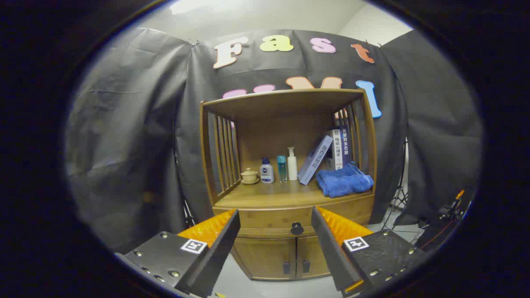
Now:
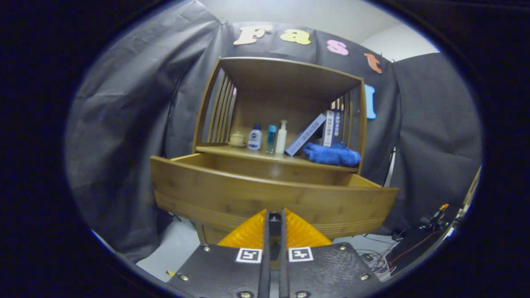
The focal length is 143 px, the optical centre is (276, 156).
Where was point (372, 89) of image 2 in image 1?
[371, 84]
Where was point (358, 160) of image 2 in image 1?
[370, 184]
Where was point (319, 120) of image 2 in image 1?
[326, 143]
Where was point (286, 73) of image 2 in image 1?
[279, 102]
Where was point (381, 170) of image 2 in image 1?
[397, 165]
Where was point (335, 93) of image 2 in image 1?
[337, 105]
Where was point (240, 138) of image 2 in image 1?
[252, 176]
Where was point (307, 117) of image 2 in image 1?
[313, 134]
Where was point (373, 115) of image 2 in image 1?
[378, 113]
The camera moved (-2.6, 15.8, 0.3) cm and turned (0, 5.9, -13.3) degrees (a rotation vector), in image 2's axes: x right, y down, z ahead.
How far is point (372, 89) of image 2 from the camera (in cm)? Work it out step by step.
Same point in image 1: (371, 84)
Lens distortion: too large to triangulate
Depth by eye ≈ 77.5 cm
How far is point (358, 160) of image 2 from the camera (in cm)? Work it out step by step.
Same point in image 1: (370, 184)
Lens distortion: too large to triangulate
Depth by eye ≈ 39.8 cm
